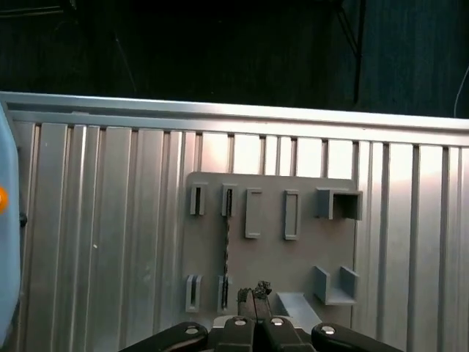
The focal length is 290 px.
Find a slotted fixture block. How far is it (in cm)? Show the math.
Position in the image: (342, 295)
Edge pixels: (314, 286), (357, 286)
Size in pixels = 357 - 314 = 43 px
Physical size ≈ 4.9 cm
Depth = focal length × physical size / size in pixels = 290 × 4.9 / 43 = 33.0 cm
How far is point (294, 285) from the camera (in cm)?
35.3
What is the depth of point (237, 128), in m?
0.364
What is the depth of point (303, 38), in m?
1.199
